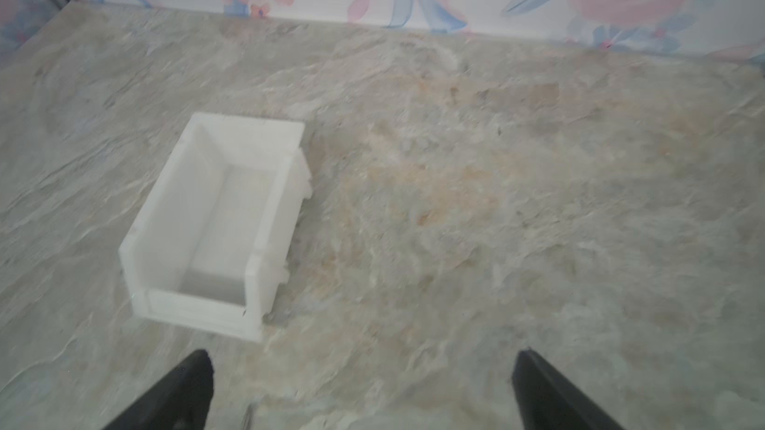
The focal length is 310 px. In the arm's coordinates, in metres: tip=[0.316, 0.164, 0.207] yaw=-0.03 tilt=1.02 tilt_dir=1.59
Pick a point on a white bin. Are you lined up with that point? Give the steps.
White bin: pixel (203, 251)
Spot straight below the gripper: (395, 384)
Gap right in the image ≈ -0.198 m
Gap up in the image ≈ 0.110 m
Image right, in the arm's axes = (cos(yaw), sin(yaw)) = (cos(-0.03), sin(-0.03)) = (1.000, -0.030)
Image up, in the arm's axes = (-sin(yaw), cos(yaw)) = (0.030, 1.000)
Move = gap right · image right + gap up · image up = -0.198 · (1.000, -0.030) + 0.110 · (0.030, 1.000) = (-0.195, 0.116) m
Target = tip + move = (0.316, 0.164) + (-0.195, 0.116) = (0.121, 0.280) m
Length of the move = √((-0.195)² + 0.116²) = 0.227 m
Lined up (within 0.02 m)? 0.227 ≥ 0.02, so no
